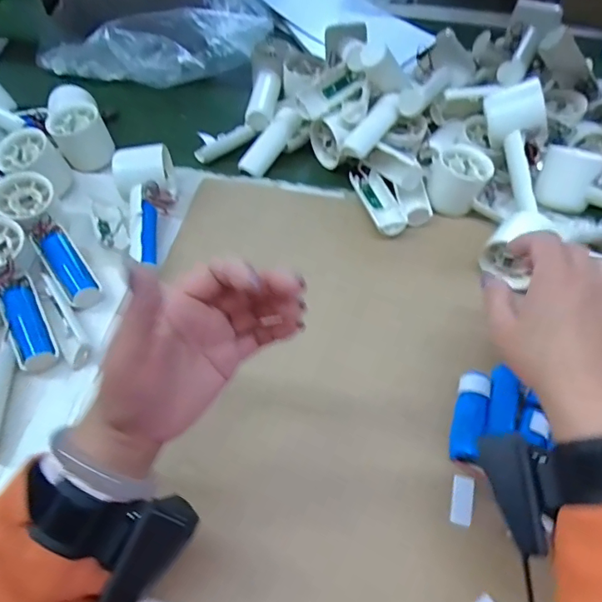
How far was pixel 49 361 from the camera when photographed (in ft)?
1.37

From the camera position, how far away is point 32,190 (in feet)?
1.59

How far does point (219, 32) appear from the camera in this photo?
65.9 centimetres

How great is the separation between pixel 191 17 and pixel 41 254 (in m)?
0.38

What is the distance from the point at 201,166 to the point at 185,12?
0.707 feet

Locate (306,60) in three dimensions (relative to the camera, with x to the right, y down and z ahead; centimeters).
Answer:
(0.8, -30.7, 62.4)

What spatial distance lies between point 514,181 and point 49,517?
499mm

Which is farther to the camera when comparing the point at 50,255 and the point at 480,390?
the point at 50,255

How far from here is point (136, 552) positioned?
275 mm

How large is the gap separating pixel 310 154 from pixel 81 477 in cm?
45.1

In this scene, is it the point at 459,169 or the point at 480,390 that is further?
the point at 459,169

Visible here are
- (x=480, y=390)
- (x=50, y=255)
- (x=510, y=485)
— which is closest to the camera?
(x=510, y=485)

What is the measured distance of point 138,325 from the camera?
23.5 cm

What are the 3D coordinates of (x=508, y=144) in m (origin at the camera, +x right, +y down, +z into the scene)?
(0.217, -0.162, 0.502)

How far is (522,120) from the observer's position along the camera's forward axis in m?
0.49

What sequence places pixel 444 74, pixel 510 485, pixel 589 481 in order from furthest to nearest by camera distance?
pixel 444 74
pixel 510 485
pixel 589 481

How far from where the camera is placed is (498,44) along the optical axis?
2.063 feet

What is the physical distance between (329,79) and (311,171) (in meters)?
0.10

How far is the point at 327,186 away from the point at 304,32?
1.131ft

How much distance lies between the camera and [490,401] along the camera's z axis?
0.38 metres

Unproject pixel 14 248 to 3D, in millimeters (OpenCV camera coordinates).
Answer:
(-265, -48, 442)

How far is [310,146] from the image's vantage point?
59.0 centimetres

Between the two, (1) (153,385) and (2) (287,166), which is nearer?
(1) (153,385)
